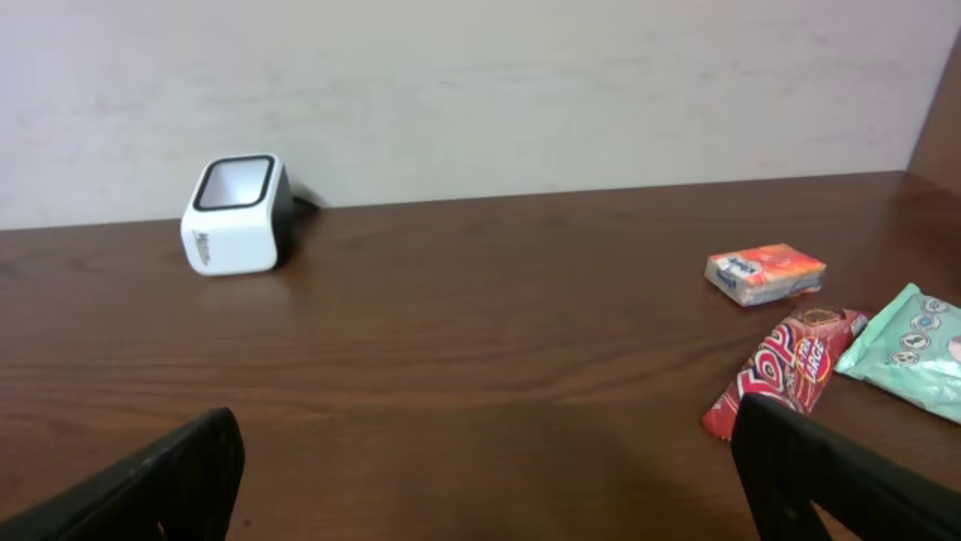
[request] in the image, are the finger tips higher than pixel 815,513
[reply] Yes.
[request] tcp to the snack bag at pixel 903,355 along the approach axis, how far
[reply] Around 18.2 centimeters to go.
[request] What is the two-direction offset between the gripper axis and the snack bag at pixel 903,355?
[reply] Shift 26.5 centimeters right and 10.3 centimeters down.
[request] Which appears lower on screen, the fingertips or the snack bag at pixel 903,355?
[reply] The fingertips are lower in the photo.
